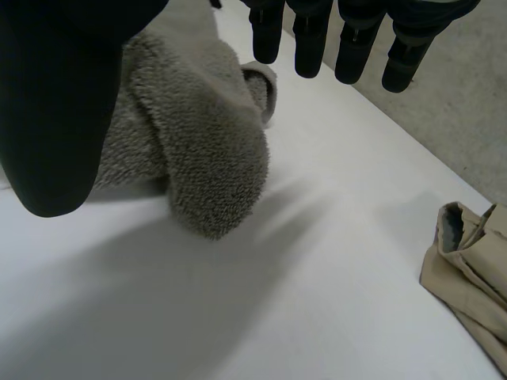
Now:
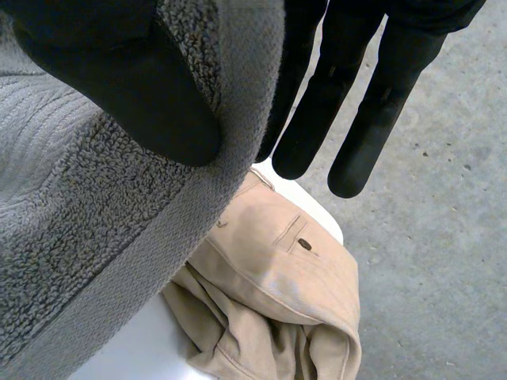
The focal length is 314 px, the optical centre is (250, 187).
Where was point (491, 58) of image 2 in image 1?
out of view
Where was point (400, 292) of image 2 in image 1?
out of view
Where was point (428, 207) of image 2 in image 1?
out of view
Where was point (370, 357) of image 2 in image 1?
out of view
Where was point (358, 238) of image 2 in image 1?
out of view
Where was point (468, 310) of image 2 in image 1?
out of view
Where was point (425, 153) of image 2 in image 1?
out of view
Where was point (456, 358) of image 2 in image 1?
out of view
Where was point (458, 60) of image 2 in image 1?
out of view
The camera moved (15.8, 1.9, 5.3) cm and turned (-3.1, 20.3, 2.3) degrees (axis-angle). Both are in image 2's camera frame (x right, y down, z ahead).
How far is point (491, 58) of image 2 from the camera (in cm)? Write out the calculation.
In image 1: out of view, so can't triangulate
Depth by eye: about 49.0 cm
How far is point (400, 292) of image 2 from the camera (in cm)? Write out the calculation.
In image 1: out of view, so can't triangulate
Depth by eye: about 67.2 cm
